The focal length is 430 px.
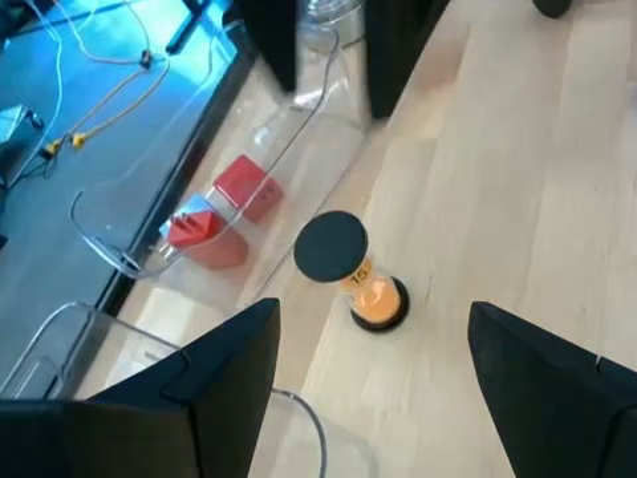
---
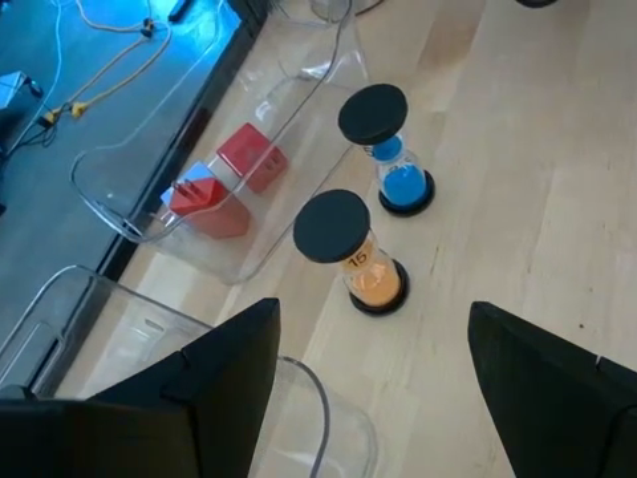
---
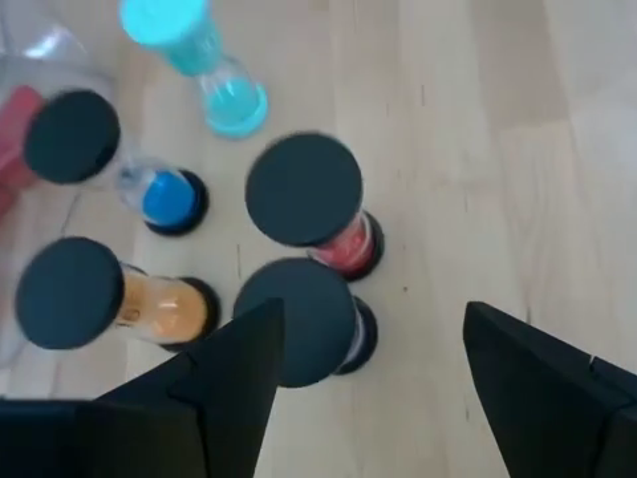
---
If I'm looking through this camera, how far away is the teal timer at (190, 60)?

Around 22.1 cm.

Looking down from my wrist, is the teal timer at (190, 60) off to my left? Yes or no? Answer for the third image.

yes

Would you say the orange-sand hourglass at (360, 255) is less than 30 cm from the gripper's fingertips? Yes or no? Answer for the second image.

yes

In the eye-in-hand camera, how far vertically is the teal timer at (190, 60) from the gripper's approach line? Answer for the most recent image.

Estimate: 6.9 cm up.

